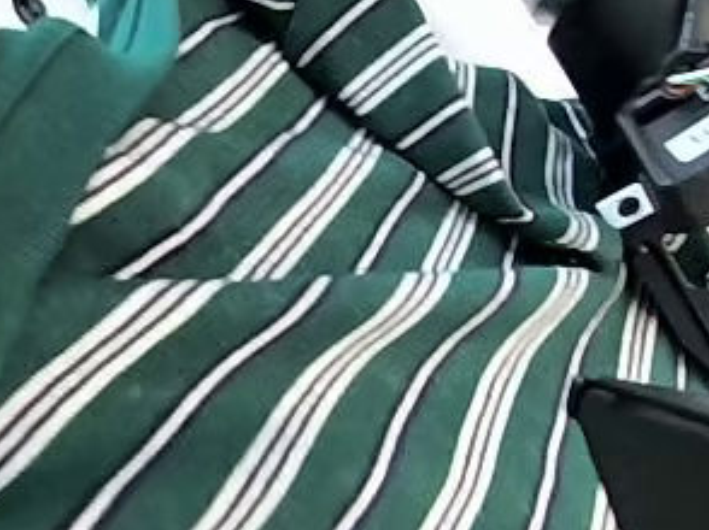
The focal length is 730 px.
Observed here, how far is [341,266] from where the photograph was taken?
18.0 cm

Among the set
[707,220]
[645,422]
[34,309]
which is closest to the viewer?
[645,422]

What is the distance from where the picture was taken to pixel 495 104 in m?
0.257

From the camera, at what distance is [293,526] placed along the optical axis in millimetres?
130

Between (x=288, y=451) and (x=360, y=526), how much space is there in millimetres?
20

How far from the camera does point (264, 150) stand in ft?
0.628

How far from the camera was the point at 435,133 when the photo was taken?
22.0 centimetres

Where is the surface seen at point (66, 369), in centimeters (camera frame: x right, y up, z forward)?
(-5.0, -1.8, 12.1)

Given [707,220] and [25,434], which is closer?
[25,434]

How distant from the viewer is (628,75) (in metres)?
0.227

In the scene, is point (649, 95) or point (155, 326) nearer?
point (155, 326)

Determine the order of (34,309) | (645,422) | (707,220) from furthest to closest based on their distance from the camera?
(707,220) → (34,309) → (645,422)

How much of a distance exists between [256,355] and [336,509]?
0.034m

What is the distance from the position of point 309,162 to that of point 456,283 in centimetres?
5.1

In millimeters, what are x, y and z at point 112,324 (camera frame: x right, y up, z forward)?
(-45, -11, 131)

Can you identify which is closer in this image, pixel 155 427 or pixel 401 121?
pixel 155 427

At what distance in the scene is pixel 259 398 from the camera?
0.142 m

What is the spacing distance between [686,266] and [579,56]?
7.7 centimetres

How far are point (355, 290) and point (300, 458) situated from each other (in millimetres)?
49

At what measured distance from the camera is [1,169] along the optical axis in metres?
0.123

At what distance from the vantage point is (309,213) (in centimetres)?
18.7

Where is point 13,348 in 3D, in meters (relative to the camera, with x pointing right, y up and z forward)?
(-0.058, -0.014, 0.118)

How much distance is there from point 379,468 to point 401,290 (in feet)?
0.164
